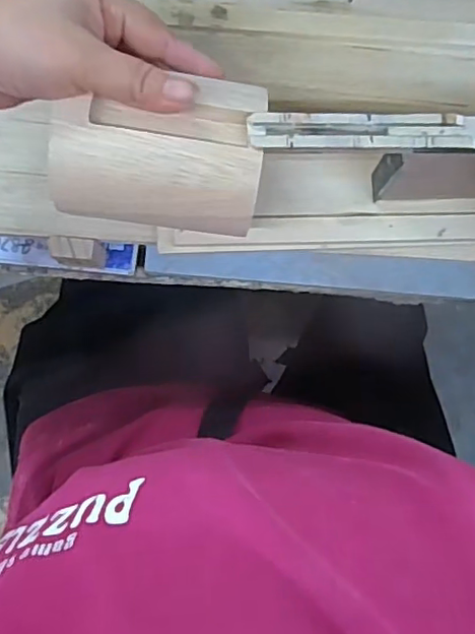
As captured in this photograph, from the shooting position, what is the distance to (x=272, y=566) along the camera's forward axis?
0.197 metres

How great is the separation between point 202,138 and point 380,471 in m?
0.173

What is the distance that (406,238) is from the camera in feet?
1.174

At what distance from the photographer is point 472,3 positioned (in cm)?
38.7

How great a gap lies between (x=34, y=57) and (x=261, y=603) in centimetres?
22.4

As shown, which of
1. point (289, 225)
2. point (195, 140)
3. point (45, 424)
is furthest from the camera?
point (45, 424)

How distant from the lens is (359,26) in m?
0.380

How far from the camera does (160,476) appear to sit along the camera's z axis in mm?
235

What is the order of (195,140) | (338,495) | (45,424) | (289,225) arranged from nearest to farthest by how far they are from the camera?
(338,495)
(195,140)
(289,225)
(45,424)

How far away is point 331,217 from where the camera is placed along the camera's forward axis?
0.356 metres

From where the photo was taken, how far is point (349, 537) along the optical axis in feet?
0.697

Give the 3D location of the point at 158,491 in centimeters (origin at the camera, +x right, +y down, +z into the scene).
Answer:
(-2.8, 6.4, 22.6)

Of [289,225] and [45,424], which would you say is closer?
[289,225]

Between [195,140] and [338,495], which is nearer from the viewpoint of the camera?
[338,495]

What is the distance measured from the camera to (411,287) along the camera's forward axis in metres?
0.399

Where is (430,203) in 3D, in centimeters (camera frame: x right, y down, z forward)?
(12.0, -7.1, 36.2)

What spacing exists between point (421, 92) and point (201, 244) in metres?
0.180

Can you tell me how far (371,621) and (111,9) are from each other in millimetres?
268

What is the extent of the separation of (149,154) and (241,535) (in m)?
0.171

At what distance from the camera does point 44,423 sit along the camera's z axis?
0.457m

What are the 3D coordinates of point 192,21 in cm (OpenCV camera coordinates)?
(-2.8, -18.8, 37.3)

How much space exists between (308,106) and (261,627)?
317 mm

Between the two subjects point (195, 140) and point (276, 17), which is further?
point (276, 17)
